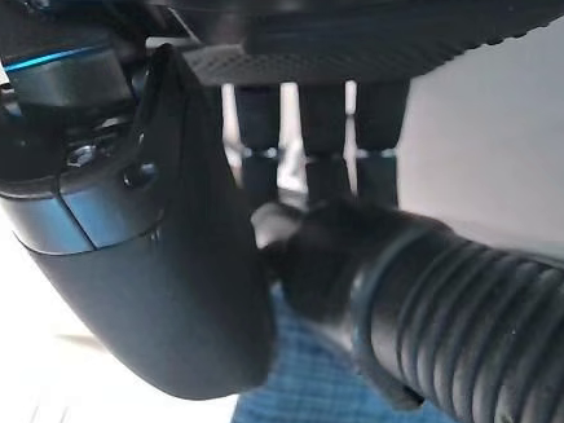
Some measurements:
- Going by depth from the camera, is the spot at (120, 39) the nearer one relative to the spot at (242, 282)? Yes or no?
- yes
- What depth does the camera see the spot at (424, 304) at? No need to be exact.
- about 7cm
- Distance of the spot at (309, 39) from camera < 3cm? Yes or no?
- no
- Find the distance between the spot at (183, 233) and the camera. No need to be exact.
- about 7cm
